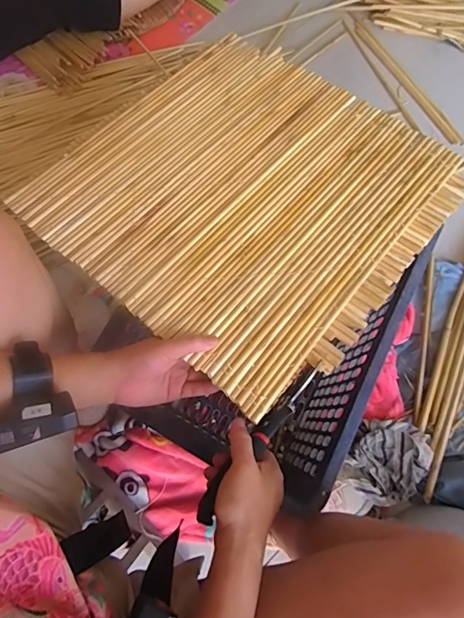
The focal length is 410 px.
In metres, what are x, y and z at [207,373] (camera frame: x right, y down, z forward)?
(-0.028, 0.069, 0.456)

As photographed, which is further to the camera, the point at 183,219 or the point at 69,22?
the point at 69,22

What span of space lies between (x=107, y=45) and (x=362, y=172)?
2.684 feet

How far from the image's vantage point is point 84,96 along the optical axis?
37.50 inches

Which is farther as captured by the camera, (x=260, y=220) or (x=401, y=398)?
(x=401, y=398)

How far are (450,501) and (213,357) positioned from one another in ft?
1.825

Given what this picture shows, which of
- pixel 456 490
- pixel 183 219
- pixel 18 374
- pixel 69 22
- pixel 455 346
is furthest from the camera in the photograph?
pixel 69 22

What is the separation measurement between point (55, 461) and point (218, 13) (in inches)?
46.34

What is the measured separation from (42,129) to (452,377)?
3.320 feet

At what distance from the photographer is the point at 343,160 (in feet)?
1.950

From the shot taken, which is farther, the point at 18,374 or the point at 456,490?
the point at 456,490

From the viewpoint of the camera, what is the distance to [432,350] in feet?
2.748

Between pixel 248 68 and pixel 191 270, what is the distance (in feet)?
1.264

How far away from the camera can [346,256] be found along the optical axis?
529 mm

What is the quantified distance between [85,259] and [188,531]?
1.697 feet

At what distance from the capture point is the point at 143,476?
2.523 ft

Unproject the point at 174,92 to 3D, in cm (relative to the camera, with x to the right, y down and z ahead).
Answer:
(-9.1, -34.1, 61.9)

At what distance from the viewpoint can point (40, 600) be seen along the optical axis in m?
0.312

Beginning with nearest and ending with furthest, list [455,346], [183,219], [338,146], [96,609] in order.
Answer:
[96,609], [183,219], [338,146], [455,346]

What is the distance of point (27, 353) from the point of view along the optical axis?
39.9 centimetres

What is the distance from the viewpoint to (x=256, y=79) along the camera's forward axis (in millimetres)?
644

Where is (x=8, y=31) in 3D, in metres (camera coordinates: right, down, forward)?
(-0.529, -0.657, 0.887)

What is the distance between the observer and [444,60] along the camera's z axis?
1.043m
